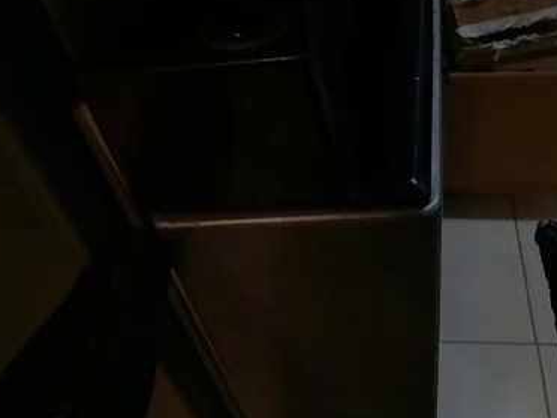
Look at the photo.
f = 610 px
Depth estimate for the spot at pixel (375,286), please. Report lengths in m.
0.118 metres
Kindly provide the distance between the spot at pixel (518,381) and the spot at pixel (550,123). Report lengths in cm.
37.7 centimetres
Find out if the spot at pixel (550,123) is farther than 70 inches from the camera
No
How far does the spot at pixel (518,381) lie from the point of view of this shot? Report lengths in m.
0.845 metres
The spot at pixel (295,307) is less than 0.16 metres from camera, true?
Yes
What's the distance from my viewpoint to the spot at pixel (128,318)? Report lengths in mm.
90 millimetres
